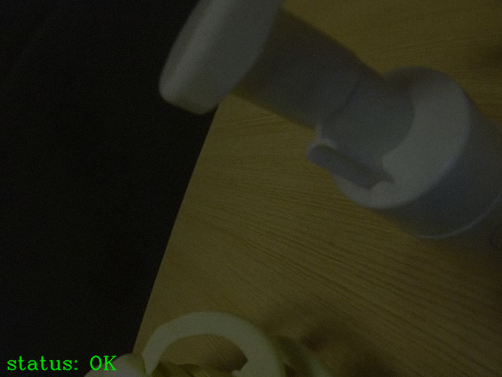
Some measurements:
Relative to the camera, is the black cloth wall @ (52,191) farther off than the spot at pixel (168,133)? No.
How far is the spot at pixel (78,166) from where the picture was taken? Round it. 48 cm.
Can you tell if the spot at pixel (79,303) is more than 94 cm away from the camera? No.
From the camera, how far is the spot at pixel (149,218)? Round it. 58 cm.
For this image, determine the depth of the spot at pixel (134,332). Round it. 57 cm.
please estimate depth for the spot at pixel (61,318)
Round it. 49 cm.
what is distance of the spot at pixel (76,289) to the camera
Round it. 51 cm.
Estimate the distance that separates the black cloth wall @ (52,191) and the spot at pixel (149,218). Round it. 17 cm.
